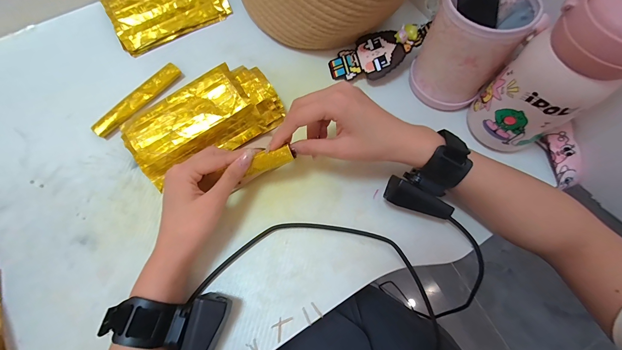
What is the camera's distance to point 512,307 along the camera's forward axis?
1005 millimetres

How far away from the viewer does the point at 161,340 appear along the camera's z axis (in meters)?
0.247

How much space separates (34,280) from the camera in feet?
0.994

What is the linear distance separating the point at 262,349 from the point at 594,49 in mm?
390

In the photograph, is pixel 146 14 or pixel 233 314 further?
pixel 146 14

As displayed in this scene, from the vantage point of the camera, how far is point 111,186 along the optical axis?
341 millimetres

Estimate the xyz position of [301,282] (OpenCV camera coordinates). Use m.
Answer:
(-0.011, 0.116, 0.305)

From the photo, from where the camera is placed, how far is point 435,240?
329mm

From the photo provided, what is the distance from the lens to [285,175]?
351mm

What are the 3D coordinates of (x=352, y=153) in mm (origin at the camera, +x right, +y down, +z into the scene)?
(40, -21, 273)

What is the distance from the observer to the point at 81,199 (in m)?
0.335

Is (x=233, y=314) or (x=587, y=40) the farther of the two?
(x=233, y=314)

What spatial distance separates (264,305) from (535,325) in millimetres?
1140

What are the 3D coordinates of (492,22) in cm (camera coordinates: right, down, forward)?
(21.4, -18.0, 33.4)

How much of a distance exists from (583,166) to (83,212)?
61.8cm

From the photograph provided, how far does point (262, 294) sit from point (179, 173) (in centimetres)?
15.3

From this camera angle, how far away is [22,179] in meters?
0.343

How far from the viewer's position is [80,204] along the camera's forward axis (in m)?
0.334

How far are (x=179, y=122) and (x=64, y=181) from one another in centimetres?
16.2

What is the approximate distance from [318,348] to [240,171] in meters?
0.274

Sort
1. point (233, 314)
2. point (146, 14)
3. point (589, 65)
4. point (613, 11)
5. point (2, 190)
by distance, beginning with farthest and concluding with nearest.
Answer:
point (146, 14)
point (2, 190)
point (233, 314)
point (589, 65)
point (613, 11)

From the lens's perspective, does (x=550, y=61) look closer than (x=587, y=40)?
No

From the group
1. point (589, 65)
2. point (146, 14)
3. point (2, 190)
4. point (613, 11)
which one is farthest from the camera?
point (146, 14)
